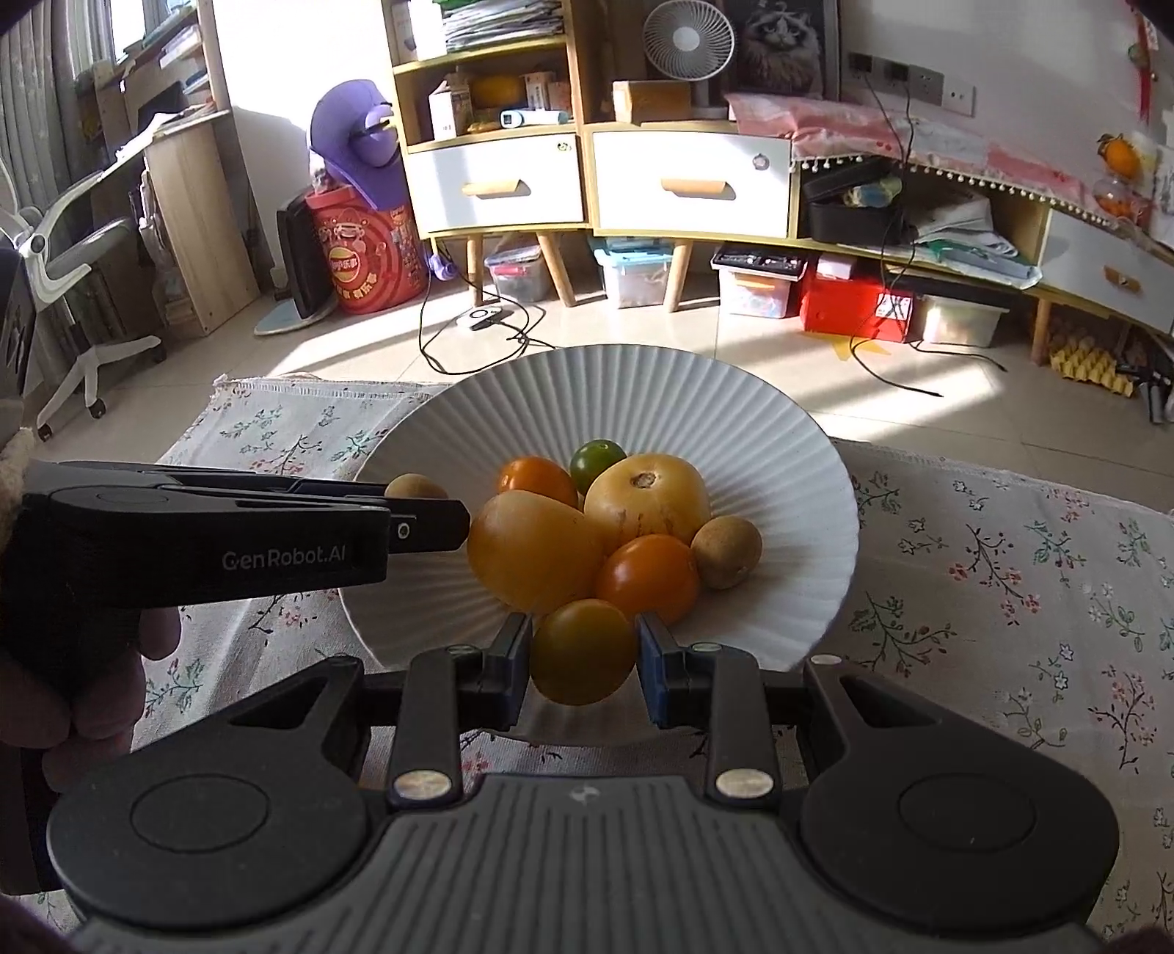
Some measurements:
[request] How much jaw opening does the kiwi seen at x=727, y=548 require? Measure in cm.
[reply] Roughly 2.5 cm.
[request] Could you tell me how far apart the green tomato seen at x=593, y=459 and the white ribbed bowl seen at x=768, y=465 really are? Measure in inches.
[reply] ~3.0 in
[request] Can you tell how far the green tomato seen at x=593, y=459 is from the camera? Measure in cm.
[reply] The camera is 23.9 cm from the green tomato seen at x=593, y=459.
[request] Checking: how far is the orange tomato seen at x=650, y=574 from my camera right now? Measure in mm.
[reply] Depth: 177 mm.
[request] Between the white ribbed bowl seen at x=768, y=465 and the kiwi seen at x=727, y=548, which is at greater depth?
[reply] Probably the white ribbed bowl.
